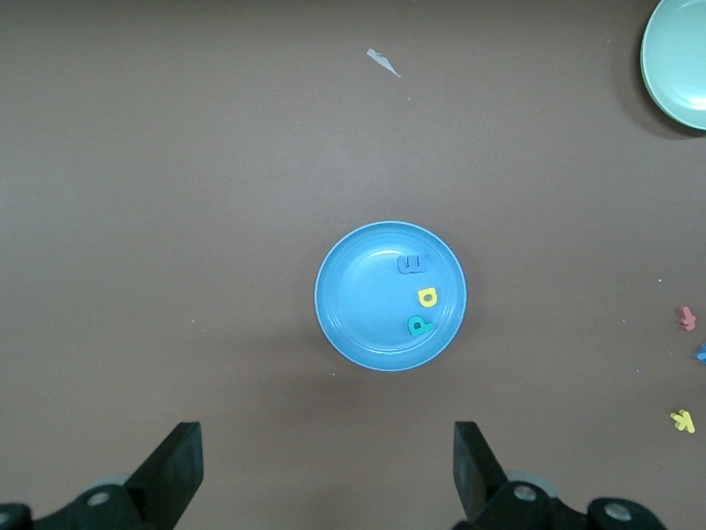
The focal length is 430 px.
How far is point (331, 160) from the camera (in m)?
0.564
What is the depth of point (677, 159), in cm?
56.4
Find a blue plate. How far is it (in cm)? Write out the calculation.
Pixel: (391, 284)
Edges: (314, 295), (466, 295)
Size in the image = 466 - 314 = 152 px
Actual size ≈ 19.8 cm
Distance from the camera = focal length × actual size / size in the image = 430 × 19.8 / 152 = 56.0 cm
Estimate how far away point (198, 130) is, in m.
0.560
